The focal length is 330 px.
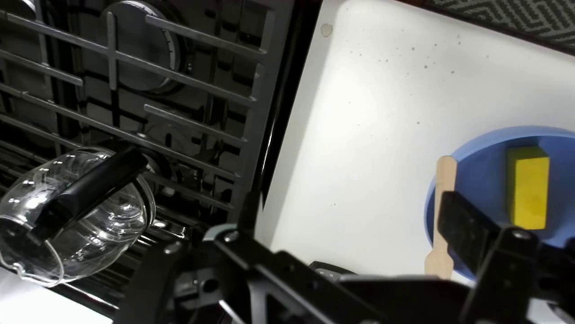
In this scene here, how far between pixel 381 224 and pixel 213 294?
34.4 cm

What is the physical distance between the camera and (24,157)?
1.760 ft

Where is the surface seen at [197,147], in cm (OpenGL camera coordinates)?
(-12.5, 2.2, -44.4)

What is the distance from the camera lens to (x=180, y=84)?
17.04 inches

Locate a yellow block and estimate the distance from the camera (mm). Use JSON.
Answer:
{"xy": [531, 193], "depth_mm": 328}

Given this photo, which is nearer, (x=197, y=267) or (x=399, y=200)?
(x=197, y=267)

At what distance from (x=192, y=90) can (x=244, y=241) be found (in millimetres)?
358

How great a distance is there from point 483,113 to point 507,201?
104mm

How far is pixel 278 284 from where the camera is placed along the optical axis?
8.5cm

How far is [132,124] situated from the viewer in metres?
0.469

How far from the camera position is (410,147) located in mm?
372

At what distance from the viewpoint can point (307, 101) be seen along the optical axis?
382mm

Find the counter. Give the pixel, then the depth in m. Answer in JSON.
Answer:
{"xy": [369, 112], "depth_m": 0.367}

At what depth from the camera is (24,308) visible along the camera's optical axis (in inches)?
19.01

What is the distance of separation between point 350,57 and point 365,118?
69 millimetres

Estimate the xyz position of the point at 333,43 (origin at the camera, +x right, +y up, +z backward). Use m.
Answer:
(0.046, 0.126, -0.345)

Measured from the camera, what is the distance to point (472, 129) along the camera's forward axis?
1.130ft

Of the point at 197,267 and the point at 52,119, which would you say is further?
the point at 52,119

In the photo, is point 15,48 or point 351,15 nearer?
point 351,15
